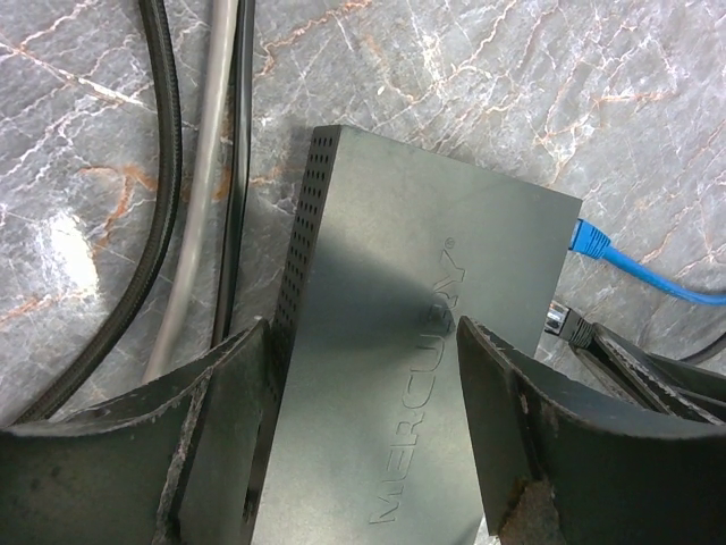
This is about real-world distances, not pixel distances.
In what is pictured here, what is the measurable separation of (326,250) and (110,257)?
2.48 inches

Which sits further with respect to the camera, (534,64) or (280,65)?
(534,64)

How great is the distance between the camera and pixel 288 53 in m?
0.133

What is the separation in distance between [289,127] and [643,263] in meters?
0.193

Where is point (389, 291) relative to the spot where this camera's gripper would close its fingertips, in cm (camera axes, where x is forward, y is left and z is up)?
(-1.0, -0.8, 1.3)

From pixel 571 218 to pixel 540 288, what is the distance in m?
0.028

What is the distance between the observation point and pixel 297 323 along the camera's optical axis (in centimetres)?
13.0

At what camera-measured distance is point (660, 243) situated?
9.00 inches

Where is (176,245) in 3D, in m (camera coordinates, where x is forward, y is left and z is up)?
(0.135, 0.059, 0.009)

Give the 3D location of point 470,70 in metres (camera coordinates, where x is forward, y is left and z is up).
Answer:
(0.159, -0.036, 0.073)

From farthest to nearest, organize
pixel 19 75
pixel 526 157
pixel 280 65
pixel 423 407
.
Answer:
pixel 526 157
pixel 423 407
pixel 280 65
pixel 19 75

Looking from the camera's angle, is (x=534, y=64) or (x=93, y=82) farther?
(x=534, y=64)

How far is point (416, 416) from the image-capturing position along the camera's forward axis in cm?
15.7

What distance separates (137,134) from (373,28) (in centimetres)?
7.9

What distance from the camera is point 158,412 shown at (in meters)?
0.074

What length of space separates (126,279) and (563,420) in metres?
0.122

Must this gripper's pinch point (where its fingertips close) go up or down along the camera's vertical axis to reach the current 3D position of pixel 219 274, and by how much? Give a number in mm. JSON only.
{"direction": "up", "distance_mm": 19}

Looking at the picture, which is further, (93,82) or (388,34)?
(388,34)

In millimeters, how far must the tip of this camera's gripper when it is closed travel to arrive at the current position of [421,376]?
26

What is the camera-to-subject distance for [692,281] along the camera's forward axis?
0.816ft

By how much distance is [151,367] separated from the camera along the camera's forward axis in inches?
5.47

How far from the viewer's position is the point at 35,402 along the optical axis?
0.126m

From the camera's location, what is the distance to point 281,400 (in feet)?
0.441

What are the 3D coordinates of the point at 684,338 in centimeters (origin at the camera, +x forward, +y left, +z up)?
(26.1, -18.7, -3.8)

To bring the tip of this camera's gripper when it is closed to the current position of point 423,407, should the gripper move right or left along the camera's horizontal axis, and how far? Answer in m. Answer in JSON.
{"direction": "right", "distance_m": 0.021}

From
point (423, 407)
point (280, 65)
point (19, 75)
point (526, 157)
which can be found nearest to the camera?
point (19, 75)
